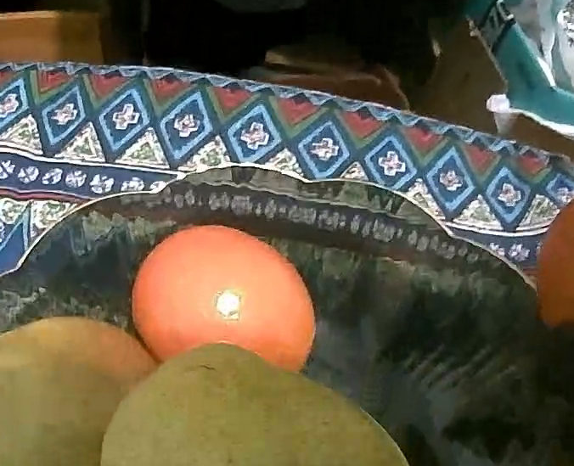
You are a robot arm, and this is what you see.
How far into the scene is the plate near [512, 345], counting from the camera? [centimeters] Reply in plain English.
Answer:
18.3cm.
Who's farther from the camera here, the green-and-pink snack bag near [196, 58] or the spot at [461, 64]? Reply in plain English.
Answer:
I can't find the green-and-pink snack bag in this picture.
